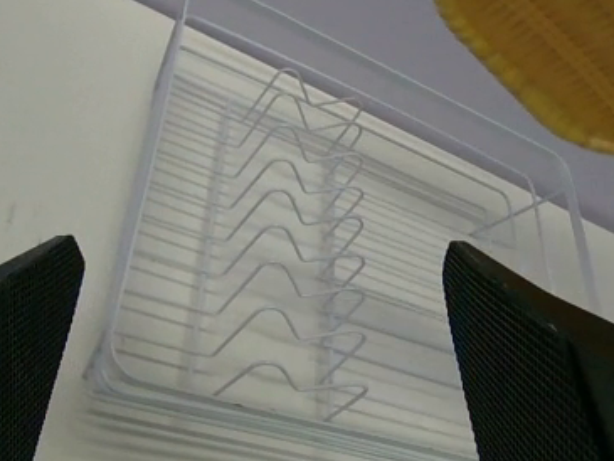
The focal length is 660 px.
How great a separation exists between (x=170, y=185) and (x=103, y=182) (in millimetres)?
55

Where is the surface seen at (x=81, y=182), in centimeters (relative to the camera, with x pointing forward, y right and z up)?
(47.2, -16.4, 3.5)

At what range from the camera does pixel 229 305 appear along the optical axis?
0.499 meters

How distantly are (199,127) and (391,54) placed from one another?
7.90 inches

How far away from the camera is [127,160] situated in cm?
50.2

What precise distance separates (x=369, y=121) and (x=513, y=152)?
176 mm

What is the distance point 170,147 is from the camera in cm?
52.9

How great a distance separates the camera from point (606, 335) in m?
0.094

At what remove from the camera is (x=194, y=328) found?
18.66 inches

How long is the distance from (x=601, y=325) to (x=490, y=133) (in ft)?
2.105

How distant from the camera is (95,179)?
480mm

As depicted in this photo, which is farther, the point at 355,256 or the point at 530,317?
the point at 355,256

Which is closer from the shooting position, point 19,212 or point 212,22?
point 19,212

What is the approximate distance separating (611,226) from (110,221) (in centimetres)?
64.2

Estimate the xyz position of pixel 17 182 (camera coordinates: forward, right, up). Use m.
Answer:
(0.446, -0.200, 0.033)

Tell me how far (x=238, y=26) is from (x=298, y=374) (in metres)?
0.322

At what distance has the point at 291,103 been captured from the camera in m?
0.630

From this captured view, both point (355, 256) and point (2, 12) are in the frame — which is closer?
point (2, 12)

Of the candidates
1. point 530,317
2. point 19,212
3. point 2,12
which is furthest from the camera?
point 2,12

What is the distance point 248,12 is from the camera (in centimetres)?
59.1

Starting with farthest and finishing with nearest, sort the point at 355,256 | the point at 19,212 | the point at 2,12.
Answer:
the point at 355,256 → the point at 2,12 → the point at 19,212

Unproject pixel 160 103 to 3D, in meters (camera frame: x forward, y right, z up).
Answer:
(0.516, -0.117, 0.102)

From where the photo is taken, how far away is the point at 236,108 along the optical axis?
1.924 ft
